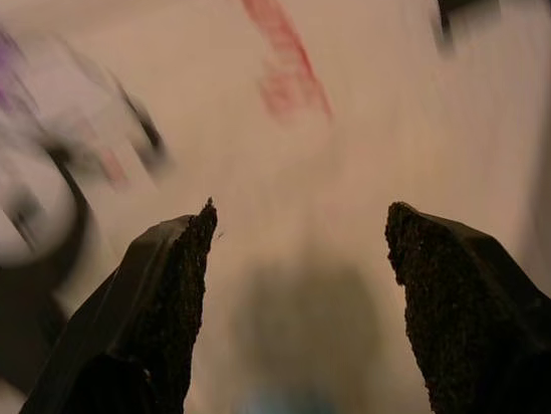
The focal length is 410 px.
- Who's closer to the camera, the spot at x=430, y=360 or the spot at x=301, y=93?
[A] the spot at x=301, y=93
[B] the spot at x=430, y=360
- [B] the spot at x=430, y=360
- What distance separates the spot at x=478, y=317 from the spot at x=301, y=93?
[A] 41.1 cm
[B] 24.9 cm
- [B] 24.9 cm
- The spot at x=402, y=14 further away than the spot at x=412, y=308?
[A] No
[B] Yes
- [B] Yes
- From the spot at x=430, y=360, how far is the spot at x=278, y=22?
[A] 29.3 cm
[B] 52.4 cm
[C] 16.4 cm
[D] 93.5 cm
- [A] 29.3 cm
